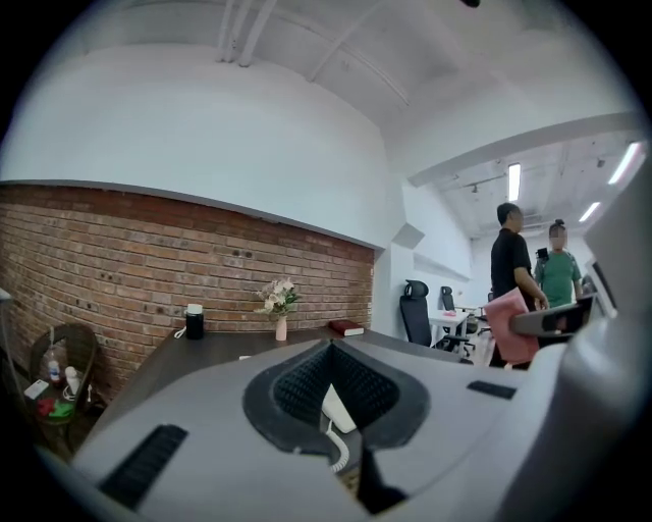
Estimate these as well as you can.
Judge whether the point at (x=420, y=220) lies more than 3 metres away from the camera. (Y/N)
Answer: N
the depth at the point at (x=439, y=227) in m? Tell me briefly.
Answer: Around 2.37 metres.
How far back from the lens is the point at (x=470, y=231) in m? Tell me briefly.
Answer: Its depth is about 4.09 metres.
how far away is the point at (x=307, y=241) from the camera in this shot
(in m) Tell me briefly.
Answer: It's 1.05 metres away.
